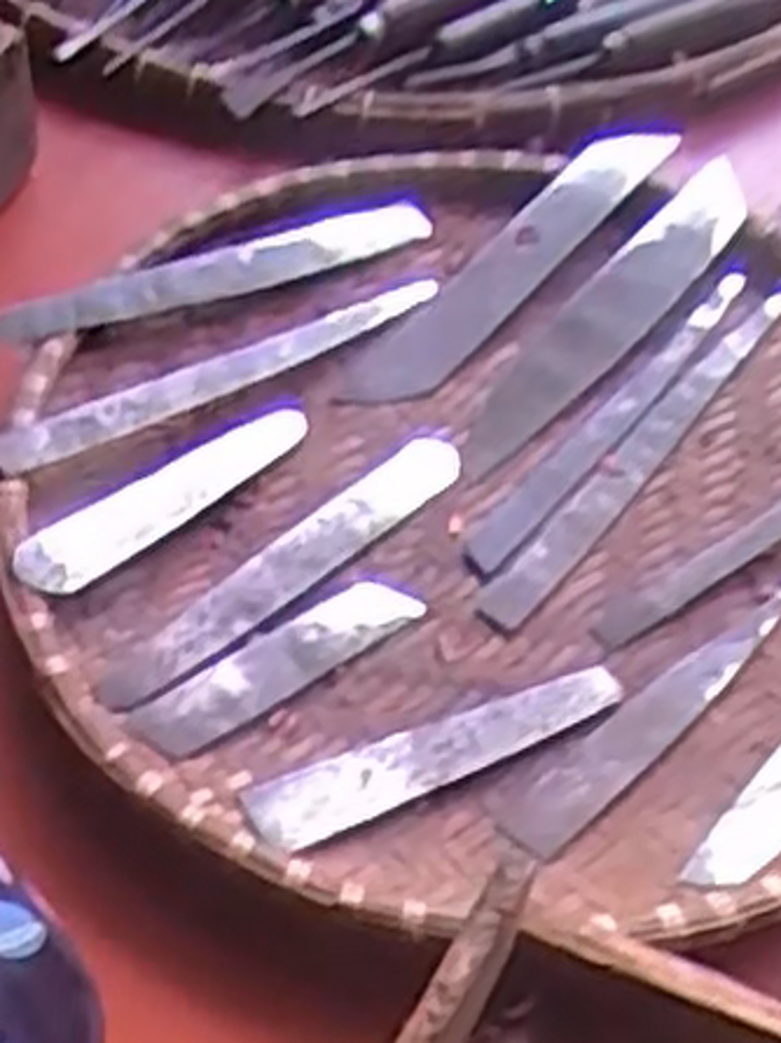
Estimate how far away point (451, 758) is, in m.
0.490
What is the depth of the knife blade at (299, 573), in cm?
53.4
